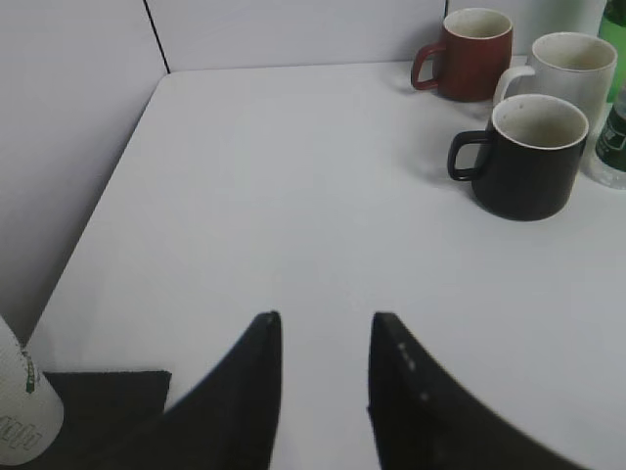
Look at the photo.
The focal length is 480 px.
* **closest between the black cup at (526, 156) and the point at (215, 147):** the black cup at (526, 156)
